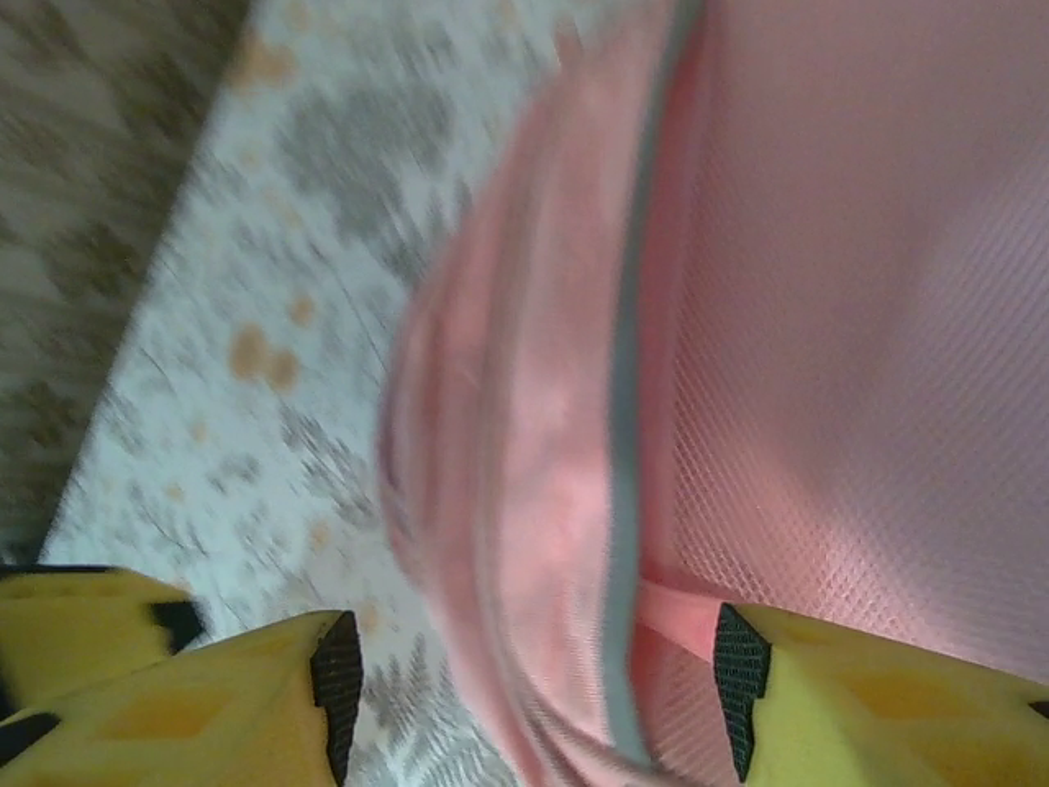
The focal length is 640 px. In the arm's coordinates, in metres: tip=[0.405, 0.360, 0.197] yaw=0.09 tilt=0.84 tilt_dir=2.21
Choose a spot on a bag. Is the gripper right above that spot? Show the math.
Bag: at (723, 353)
Where the gripper would land: (669, 607)
Error right in the image ≈ 0.018 m
Error up in the image ≈ 0.055 m
Image right, in the arm's axes = (cos(yaw), sin(yaw)) = (cos(0.09), sin(0.09)) = (0.996, 0.090)
Image up, in the arm's axes = (-sin(yaw), cos(yaw)) = (-0.090, 0.996)
Move = error right * image right + error up * image up = 0.018 * (0.996, 0.090) + 0.055 * (-0.090, 0.996) = (0.013, 0.056) m
Goal = tip + move = (0.405, 0.360) + (0.013, 0.056) = (0.418, 0.416) m
Distance to move = sqrt(0.013^2 + 0.056^2) = 0.057 m
Lined up (within 0.02 m)? 0.057 >= 0.02, so no
